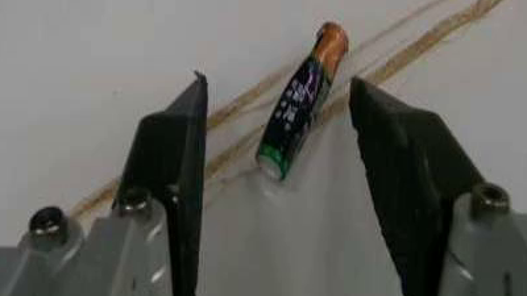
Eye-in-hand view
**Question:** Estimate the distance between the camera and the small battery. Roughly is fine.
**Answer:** Approx. 5 in

